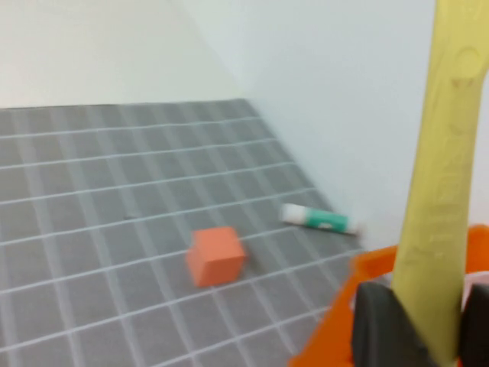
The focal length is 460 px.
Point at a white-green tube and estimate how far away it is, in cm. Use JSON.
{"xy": [294, 214], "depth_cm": 50.5}
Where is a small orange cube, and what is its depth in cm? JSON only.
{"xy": [216, 256], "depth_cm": 39.6}
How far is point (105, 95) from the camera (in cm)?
61.1
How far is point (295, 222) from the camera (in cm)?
50.7
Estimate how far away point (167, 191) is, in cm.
49.7
